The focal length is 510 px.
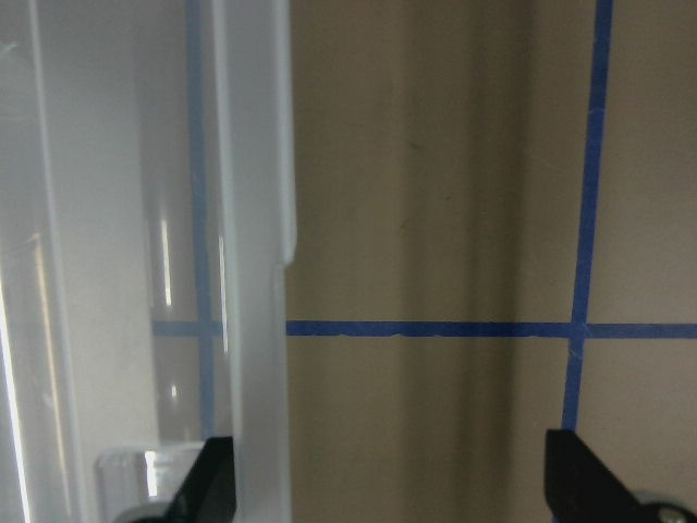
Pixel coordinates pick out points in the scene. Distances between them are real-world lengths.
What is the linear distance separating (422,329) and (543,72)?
0.559ft

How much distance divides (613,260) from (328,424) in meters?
0.209

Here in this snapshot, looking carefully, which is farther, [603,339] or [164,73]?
[603,339]

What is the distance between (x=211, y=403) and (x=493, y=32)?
0.286m

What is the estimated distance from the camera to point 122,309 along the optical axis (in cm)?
31.8

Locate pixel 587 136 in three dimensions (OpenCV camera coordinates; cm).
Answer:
(14.2, -7.5, 30.3)

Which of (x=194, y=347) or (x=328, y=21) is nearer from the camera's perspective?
(x=328, y=21)

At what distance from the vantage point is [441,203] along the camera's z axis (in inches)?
12.16

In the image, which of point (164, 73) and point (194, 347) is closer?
point (164, 73)

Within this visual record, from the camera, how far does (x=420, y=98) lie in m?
0.298

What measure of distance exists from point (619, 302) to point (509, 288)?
0.071 m

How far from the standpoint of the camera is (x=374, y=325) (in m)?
0.321

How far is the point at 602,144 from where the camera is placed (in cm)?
30.4

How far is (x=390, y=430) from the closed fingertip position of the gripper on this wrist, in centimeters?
18.2

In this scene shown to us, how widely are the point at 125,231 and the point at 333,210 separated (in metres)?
0.128

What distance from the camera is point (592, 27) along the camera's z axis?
0.959 feet

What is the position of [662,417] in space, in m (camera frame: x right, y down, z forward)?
(0.206, 0.103, 0.333)

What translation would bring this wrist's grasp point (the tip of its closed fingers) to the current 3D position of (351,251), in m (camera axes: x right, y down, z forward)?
(-0.011, -0.064, 0.153)

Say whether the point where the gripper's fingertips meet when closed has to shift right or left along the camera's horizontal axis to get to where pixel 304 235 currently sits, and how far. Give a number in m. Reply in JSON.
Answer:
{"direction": "left", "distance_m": 0.040}

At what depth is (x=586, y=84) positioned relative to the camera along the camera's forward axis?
0.976 feet

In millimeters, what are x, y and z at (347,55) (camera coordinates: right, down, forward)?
(-2, -120, 294)

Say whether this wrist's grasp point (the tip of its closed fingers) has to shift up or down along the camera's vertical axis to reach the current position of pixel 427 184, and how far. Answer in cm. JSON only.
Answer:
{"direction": "up", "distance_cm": 10.4}

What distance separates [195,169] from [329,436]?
19.0 cm

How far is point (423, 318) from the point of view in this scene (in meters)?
0.321

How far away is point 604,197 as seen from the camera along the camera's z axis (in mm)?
309
